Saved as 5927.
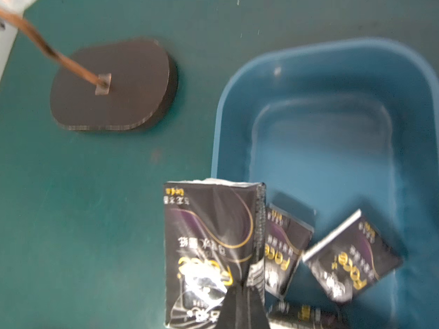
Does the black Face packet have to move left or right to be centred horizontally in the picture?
Left.
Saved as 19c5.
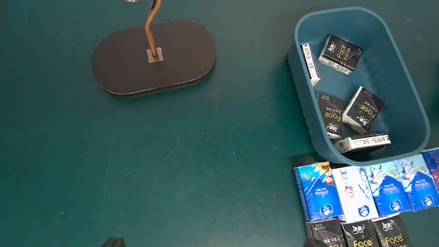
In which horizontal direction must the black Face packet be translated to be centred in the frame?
Left.
